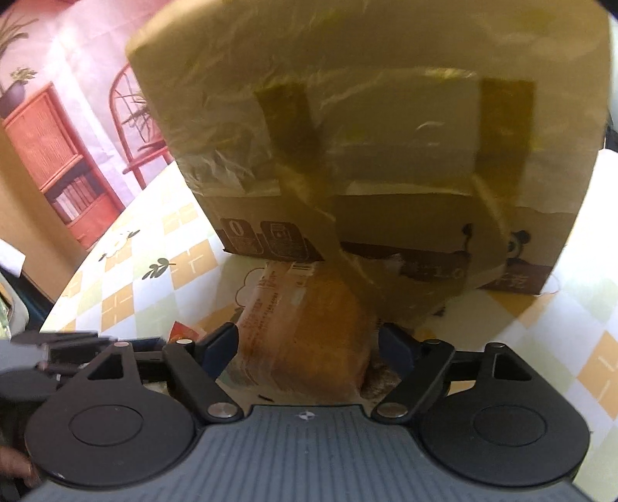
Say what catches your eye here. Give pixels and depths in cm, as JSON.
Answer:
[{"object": "box", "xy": [367, 135], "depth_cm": 13.5}, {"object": "cake", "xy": [309, 340], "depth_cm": 15.4}, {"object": "worktop", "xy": [155, 294], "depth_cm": 28.2}]

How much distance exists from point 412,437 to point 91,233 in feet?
3.630

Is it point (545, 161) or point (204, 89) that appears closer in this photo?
point (545, 161)

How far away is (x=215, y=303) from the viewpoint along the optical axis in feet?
0.830

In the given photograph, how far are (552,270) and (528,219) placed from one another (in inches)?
2.22

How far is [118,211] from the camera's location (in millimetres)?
866

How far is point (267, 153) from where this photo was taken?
0.543 ft

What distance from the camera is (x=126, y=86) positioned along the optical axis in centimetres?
70.2

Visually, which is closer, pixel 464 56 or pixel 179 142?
pixel 464 56

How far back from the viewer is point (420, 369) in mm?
74

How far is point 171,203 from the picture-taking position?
1.369 feet

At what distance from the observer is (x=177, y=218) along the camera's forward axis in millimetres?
379

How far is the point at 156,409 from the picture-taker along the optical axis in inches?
2.04

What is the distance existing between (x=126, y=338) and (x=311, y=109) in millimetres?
268

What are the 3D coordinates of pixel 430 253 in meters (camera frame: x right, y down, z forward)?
(0.079, -0.004, 0.175)

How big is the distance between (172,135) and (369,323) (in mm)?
188

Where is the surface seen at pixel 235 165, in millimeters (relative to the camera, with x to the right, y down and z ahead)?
(-49, -63, 183)

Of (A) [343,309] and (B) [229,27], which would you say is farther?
(A) [343,309]
